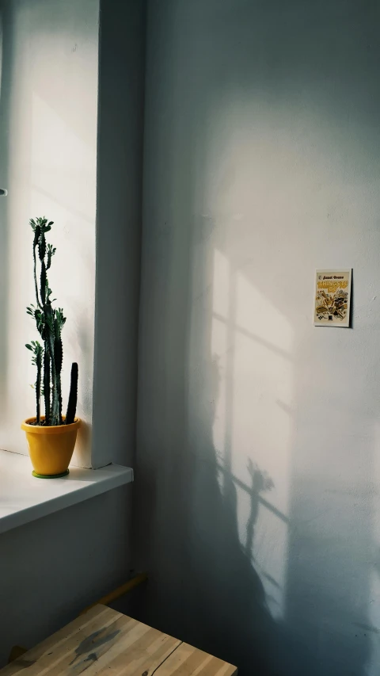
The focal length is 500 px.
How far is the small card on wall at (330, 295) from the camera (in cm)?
158.0
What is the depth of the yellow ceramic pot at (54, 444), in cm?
169.4
